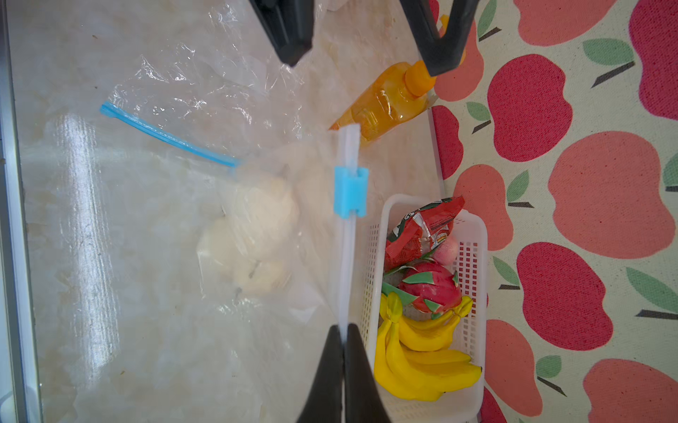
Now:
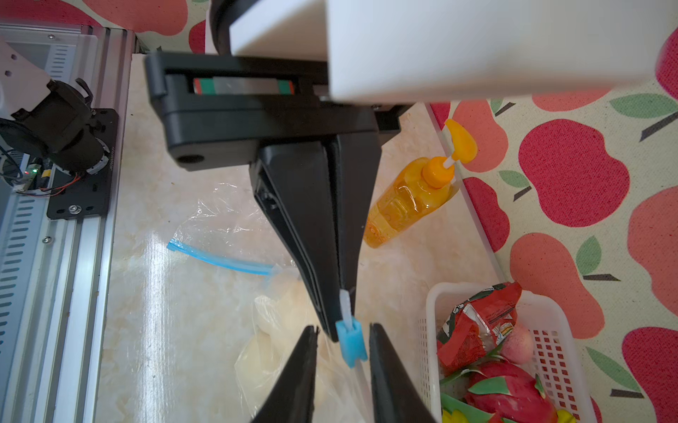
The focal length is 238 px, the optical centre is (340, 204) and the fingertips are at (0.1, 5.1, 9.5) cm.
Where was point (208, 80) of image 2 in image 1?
out of view
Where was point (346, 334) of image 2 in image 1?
[348, 178]
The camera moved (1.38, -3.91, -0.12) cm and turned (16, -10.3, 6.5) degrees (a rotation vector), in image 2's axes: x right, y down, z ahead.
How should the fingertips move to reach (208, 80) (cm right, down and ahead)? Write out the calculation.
Same point in image 1: out of view, so can't triangulate
Depth by eye ≈ 7.5 cm
Right of the camera ≈ -4.2 cm
Down from the camera ≈ -3.7 cm
Offset = (right, down, depth) − fingertips = (-4.2, -3.7, 7.5) − (0.1, 5.1, 9.5) = (-4.3, -8.8, -2.0) cm
Between the fingers? no
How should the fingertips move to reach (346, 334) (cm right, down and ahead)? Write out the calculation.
Same point in image 1: (348, 178)
Lens distortion: small, but non-square pixels can throw off triangulation
Depth by eye ≈ 9.8 cm
Right of the camera ≈ 0.2 cm
Down from the camera ≈ 5.0 cm
Offset = (right, down, depth) − fingertips = (0.2, 5.0, 9.8) − (0.1, 5.1, 9.5) = (0.1, -0.1, 0.3) cm
Between the fingers? yes
